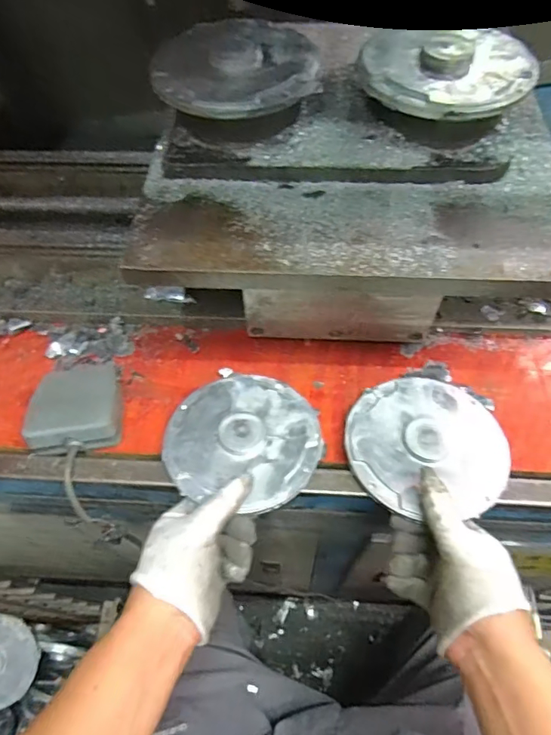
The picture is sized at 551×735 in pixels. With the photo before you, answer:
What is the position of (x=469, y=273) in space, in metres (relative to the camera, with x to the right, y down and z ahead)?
(0.140, -0.068, 0.352)

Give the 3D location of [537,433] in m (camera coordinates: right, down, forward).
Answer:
(0.245, 0.062, 0.453)

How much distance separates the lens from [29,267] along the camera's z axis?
0.55m

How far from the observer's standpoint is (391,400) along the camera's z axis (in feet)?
1.51

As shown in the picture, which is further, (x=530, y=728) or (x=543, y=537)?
(x=543, y=537)

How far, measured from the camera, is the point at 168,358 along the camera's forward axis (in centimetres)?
51.4

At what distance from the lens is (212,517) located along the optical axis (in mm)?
372

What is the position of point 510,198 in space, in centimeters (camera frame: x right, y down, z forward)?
(18.9, -13.6, 39.1)

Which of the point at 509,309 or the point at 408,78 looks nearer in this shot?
the point at 408,78

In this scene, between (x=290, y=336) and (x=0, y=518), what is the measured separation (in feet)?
1.41

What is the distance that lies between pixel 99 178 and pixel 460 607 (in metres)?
0.60

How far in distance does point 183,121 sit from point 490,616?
0.45 metres

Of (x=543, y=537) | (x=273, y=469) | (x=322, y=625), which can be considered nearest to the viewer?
(x=273, y=469)

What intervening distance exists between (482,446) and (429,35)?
353 millimetres

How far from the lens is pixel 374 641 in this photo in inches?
43.23

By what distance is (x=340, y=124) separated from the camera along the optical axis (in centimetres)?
41.7

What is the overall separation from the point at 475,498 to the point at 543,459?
0.08 meters

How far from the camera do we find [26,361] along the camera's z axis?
20.50 inches

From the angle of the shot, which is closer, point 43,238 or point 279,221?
point 279,221

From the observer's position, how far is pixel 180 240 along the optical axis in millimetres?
377

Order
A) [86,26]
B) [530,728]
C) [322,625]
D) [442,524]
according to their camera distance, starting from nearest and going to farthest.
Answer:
[530,728], [442,524], [86,26], [322,625]

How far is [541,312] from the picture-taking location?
0.52m

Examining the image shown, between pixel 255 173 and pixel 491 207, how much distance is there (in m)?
0.19
